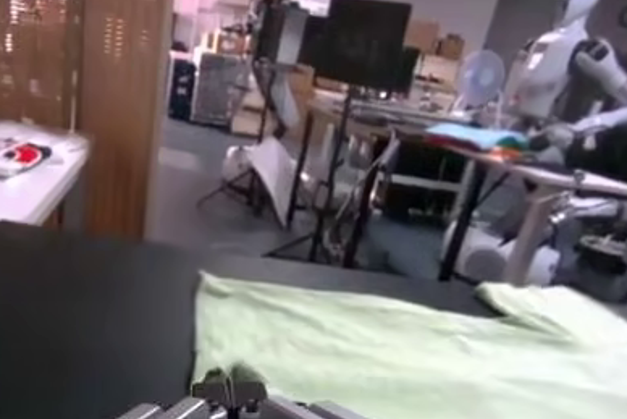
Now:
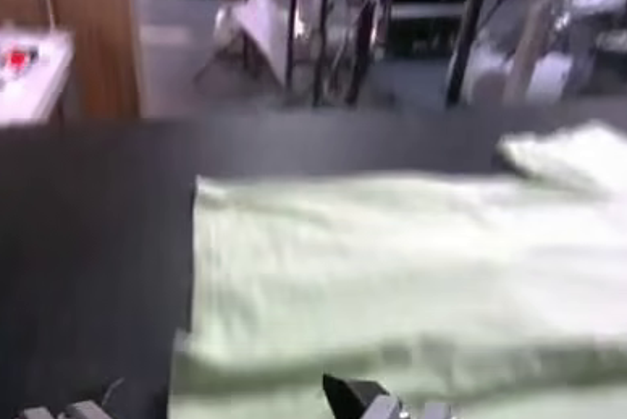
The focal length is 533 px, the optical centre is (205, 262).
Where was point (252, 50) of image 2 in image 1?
[258, 188]
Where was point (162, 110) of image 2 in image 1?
[165, 231]
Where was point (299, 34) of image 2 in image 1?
[305, 182]
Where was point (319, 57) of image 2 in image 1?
[323, 207]
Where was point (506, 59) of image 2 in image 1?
[503, 243]
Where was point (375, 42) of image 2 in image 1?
[374, 202]
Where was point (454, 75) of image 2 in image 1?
[451, 249]
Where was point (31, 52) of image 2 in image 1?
[43, 152]
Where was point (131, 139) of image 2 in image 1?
[133, 266]
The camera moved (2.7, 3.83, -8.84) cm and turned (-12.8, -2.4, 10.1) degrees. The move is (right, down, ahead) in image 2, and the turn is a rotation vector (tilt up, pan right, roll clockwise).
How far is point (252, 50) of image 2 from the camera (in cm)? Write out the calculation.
Same point in image 1: (258, 188)
Lens distortion: small
Corrected for the turn = (258, 188) rotated by (12.8, 2.4, -10.1) degrees = (259, 49)
Parallax in x = 259 - 252 = 7 px, too small to triangulate
Depth by eye ≈ 350.2 cm
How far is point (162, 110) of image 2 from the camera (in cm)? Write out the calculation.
Same point in image 1: (165, 231)
Lens distortion: small
Corrected for the turn = (165, 231) rotated by (12.8, 2.4, -10.1) degrees = (171, 115)
Parallax in x = 171 - 162 = 9 px, too small to triangulate
Depth by eye ≈ 302.1 cm
